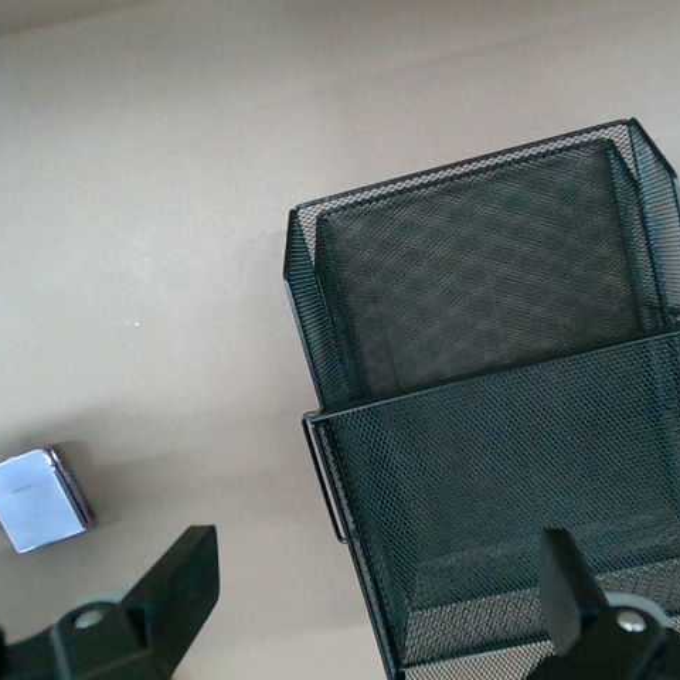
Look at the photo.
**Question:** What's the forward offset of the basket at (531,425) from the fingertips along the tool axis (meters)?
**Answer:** 0.300 meters.

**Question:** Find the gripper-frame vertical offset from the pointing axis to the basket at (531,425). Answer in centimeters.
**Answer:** 4.7 centimeters down.

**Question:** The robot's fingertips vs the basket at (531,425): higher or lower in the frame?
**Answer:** Lower.

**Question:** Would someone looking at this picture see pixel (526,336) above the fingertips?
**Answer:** Yes.

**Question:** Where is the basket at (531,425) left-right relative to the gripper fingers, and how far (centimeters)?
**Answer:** 10.9 centimeters to the right.

